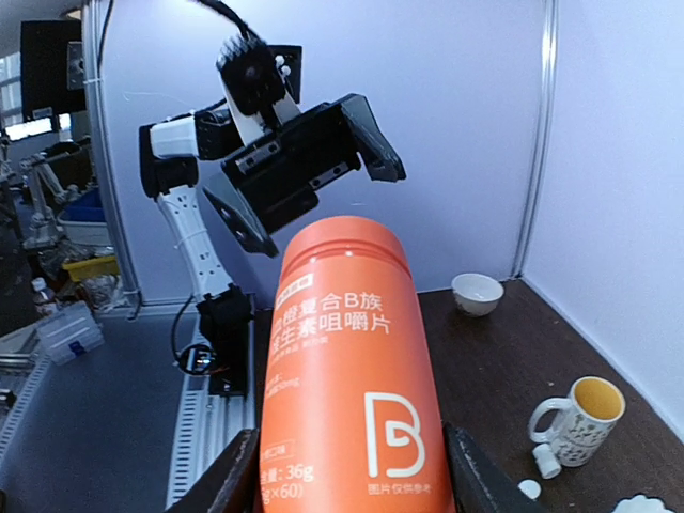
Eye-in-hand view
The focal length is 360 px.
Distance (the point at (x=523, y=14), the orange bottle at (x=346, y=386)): 933 millimetres
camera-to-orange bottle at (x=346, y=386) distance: 79 millimetres
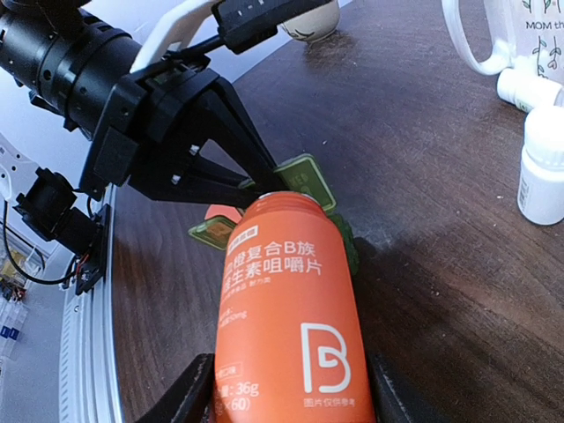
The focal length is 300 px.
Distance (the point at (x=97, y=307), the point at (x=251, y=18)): 355 millimetres
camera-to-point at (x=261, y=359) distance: 72 millimetres
